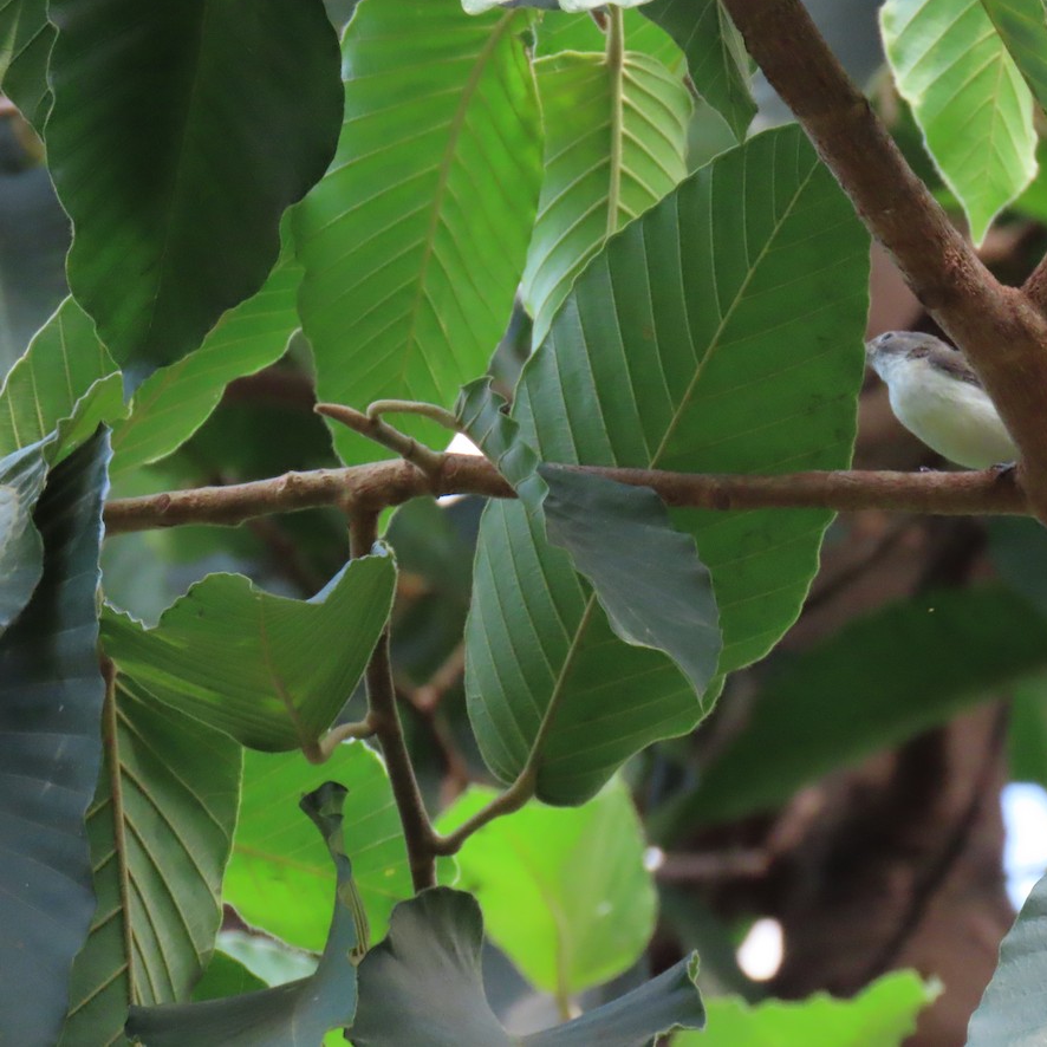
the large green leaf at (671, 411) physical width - 11 cm
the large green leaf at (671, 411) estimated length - 24 cm
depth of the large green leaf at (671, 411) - 77 cm
